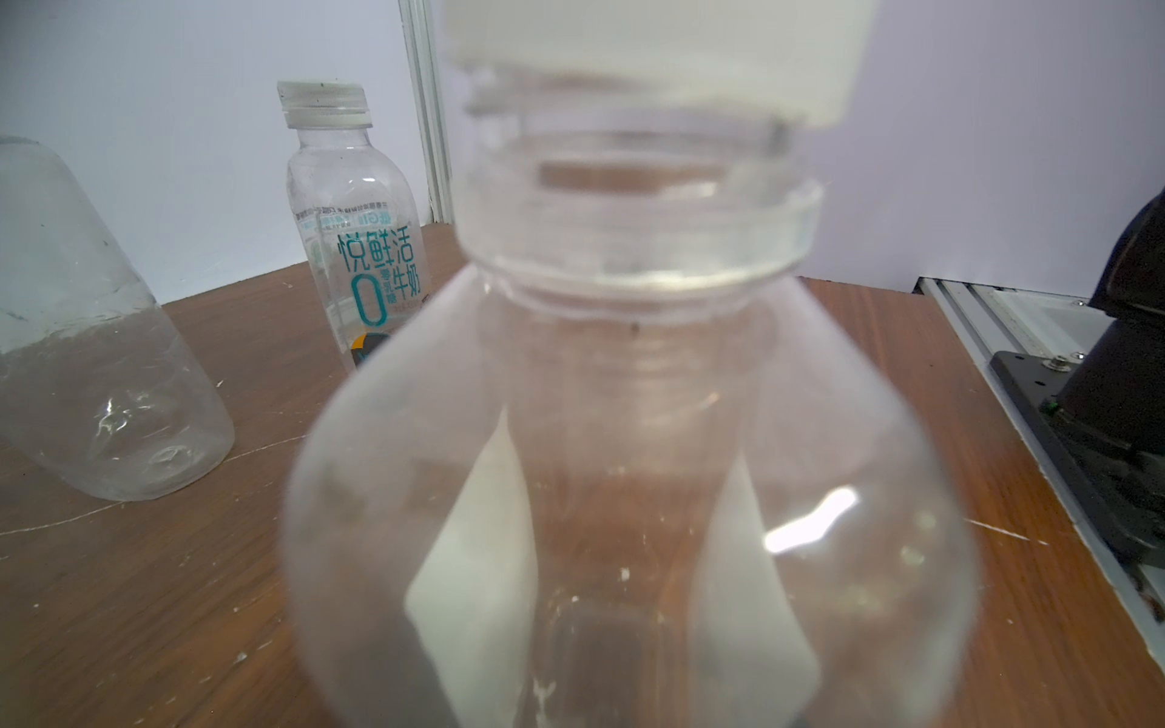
Query: If a robot planned a grasp for the cap at (321, 104) assuming it was the size of the bottle at (354, 208), would it overestimate or underestimate the object's width?
Result: overestimate
Query: Would the claim that the bottle at (354, 208) is smaller than the cap at (321, 104) be incorrect for the real objects?
Result: yes
